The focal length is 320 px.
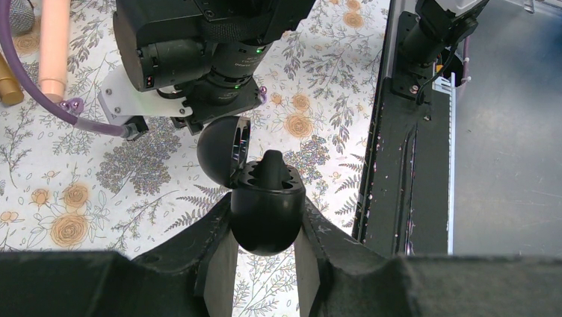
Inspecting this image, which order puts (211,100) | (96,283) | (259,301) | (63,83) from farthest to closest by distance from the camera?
(63,83) > (259,301) > (211,100) > (96,283)

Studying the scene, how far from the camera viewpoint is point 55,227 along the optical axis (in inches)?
14.24

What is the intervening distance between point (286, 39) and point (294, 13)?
1.134 feet

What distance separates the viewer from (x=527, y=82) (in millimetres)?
620

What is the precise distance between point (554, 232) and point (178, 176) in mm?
564

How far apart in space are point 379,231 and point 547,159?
0.349 meters

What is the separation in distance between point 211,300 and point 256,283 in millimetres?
335

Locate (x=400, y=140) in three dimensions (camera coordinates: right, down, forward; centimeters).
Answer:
(18.6, -2.8, 50.8)

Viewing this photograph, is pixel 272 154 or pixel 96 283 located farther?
pixel 272 154

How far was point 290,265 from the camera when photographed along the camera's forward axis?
400 mm

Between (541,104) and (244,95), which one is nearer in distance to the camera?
(244,95)

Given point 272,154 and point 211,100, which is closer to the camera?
point 272,154

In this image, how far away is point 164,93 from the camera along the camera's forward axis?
11.65 inches

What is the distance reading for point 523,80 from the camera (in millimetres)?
619

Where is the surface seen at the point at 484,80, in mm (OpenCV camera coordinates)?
(374, -143, 599)

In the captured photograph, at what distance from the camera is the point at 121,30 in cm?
20.7

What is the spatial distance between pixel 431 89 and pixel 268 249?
21.76 inches

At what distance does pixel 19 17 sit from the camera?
426 millimetres

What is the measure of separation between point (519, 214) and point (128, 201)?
562 mm

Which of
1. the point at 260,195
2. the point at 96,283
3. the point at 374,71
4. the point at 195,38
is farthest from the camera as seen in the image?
the point at 374,71

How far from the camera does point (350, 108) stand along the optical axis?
515 mm

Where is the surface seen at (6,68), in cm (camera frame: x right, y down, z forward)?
(-35.7, -11.8, 40.2)

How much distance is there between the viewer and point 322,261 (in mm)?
73
